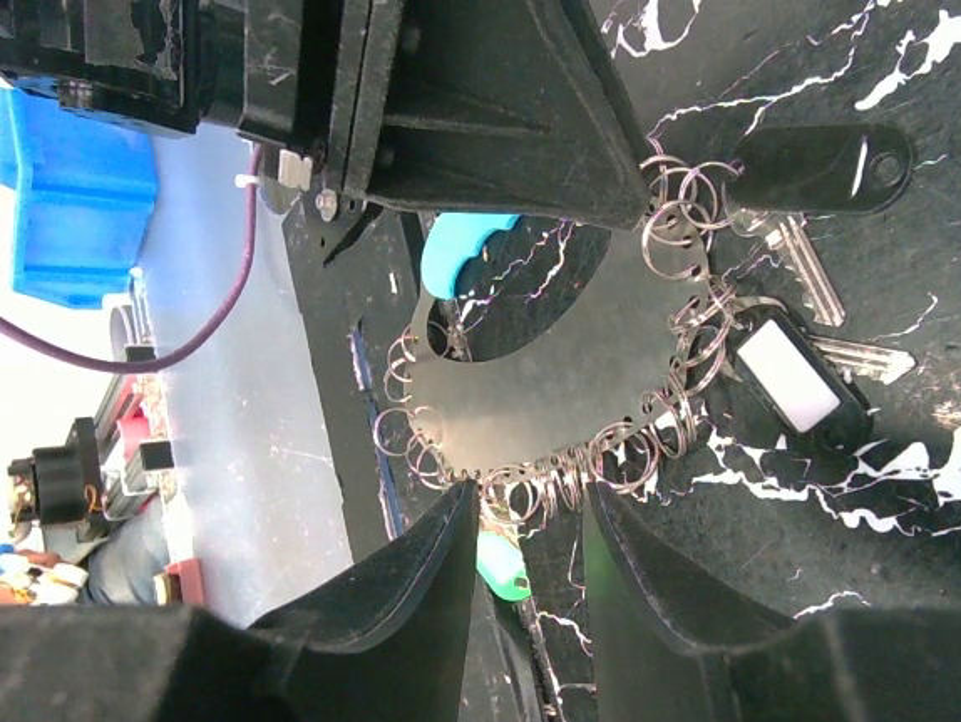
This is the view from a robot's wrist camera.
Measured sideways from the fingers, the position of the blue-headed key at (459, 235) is 32 mm left.
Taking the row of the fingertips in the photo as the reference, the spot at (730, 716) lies below it.
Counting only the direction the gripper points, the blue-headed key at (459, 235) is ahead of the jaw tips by 155 mm.
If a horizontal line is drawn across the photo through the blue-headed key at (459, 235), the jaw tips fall below it.
